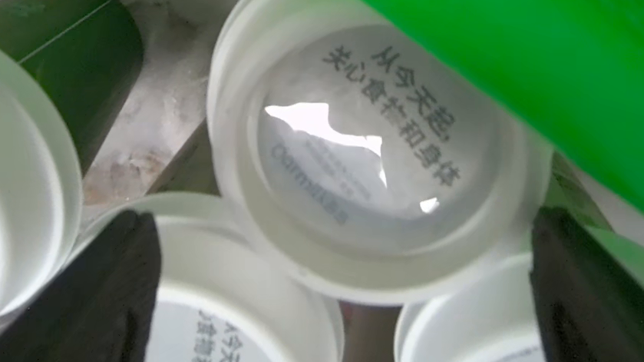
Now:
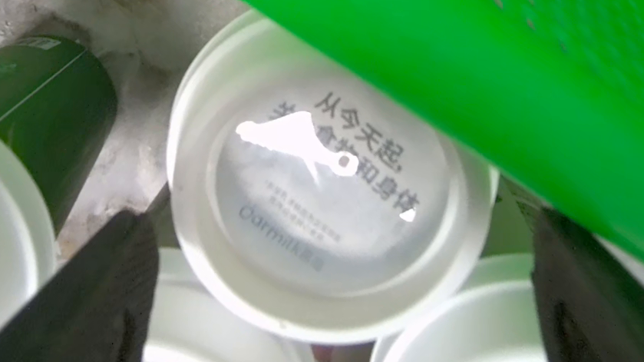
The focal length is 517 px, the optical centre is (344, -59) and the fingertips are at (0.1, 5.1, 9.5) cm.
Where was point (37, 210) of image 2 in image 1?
[66, 150]
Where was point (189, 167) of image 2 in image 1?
[230, 110]
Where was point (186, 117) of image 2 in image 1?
[228, 60]
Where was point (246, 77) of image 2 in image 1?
[288, 24]
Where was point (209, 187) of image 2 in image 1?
[245, 134]
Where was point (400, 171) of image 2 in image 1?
[447, 140]
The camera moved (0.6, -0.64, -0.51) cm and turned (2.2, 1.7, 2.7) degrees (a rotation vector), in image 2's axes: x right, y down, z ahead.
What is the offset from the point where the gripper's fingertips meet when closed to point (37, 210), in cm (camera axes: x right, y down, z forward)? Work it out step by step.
Same point in image 1: (66, 150)
Lens distortion: small, but non-square pixels can throw off triangulation
Depth by eye ≈ 11.9 cm
Right of the camera ≈ -7.1 cm
Down from the camera ≈ 5.8 cm
From the fingertips = (right, down, depth) - fingertips = (-7.1, 5.8, 11.9) - (0.1, 5.1, 9.5) = (-7.2, 0.7, 2.4) cm
Between the fingers? no
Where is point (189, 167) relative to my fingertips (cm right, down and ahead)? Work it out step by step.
Same point in image 1: (230, 110)
Lens distortion: small, but non-square pixels can throw off triangulation
Depth by eye ≈ 10.3 cm
Right of the camera ≈ -3.1 cm
Down from the camera ≈ 4.2 cm
From the fingertips = (right, down, depth) - fingertips = (-3.1, 4.2, 10.3) - (0.1, 5.1, 9.5) = (-3.2, -0.9, 0.8) cm
Between the fingers? maybe
